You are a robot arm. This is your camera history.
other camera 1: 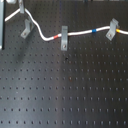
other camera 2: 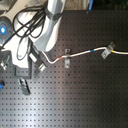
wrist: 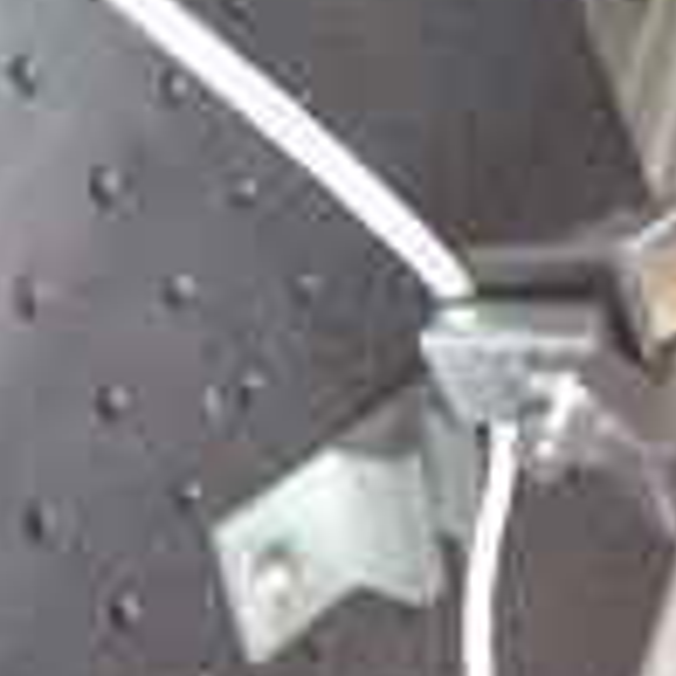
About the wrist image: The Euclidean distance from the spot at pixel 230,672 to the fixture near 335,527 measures 39 millimetres.
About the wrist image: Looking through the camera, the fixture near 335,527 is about 189 millimetres away.
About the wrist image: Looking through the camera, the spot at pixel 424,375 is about 213 millimetres away.
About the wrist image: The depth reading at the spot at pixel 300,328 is 185 millimetres.
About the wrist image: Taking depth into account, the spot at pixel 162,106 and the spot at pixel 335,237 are 54 millimetres apart.
